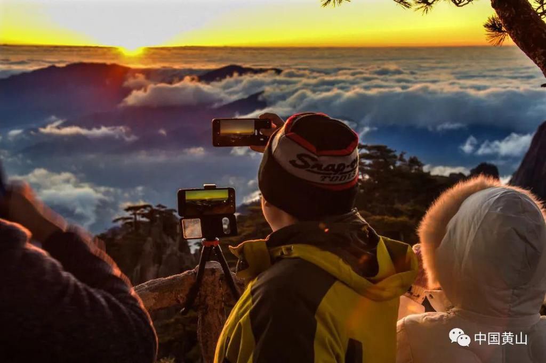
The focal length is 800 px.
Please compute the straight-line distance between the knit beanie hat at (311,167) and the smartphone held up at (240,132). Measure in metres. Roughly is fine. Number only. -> 0.6
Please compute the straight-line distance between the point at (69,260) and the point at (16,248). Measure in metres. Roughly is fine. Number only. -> 0.1
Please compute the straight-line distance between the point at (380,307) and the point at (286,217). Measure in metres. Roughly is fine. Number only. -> 0.3
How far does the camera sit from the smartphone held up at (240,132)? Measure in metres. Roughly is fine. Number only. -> 2.1
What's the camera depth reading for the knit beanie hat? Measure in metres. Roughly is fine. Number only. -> 1.6
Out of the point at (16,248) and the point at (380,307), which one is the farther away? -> point at (380,307)
